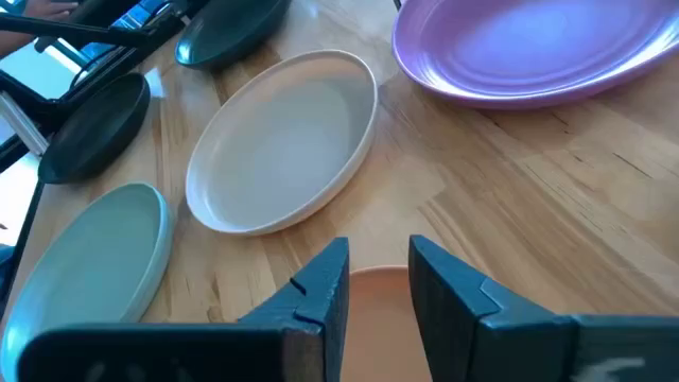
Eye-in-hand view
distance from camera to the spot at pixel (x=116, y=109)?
~52.0 cm

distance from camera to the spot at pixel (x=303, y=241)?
~23.7 cm

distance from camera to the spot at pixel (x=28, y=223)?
~46.9 cm

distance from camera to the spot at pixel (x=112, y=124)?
~50.3 cm

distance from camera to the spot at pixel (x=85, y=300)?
~31.3 cm

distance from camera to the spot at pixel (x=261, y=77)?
~34.6 cm

